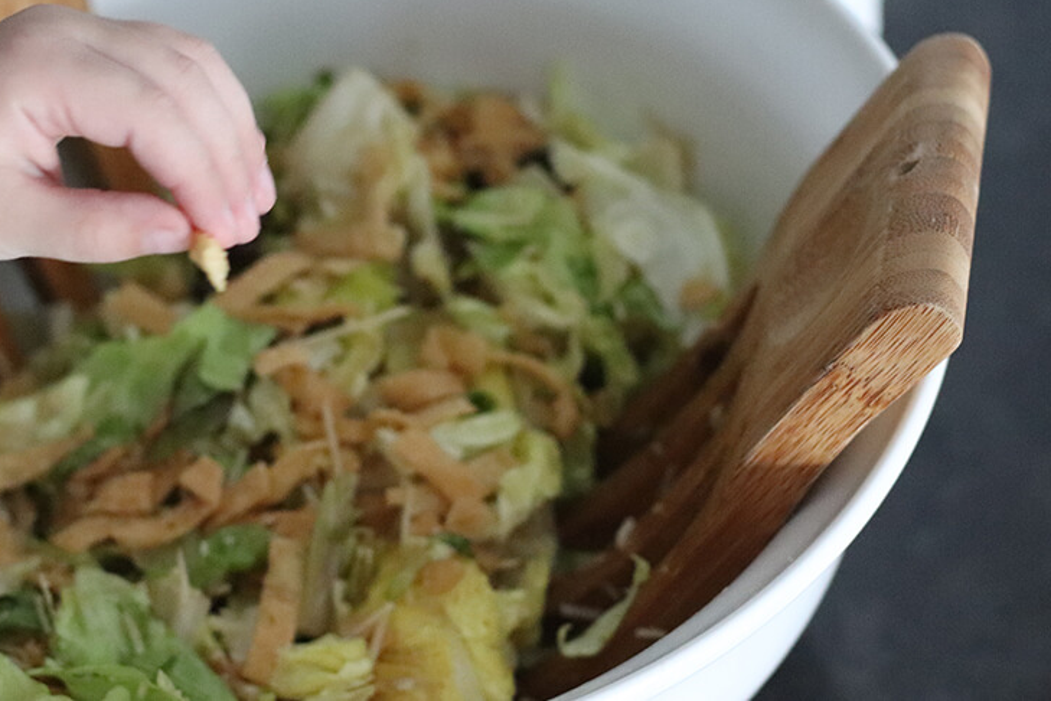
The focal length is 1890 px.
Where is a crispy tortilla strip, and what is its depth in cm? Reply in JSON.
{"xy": [133, 528], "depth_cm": 48.4}
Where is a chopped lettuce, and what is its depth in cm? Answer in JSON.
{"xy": [652, 231], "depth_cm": 56.2}
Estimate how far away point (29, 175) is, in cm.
39.3
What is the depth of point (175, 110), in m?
0.386
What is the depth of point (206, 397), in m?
0.523
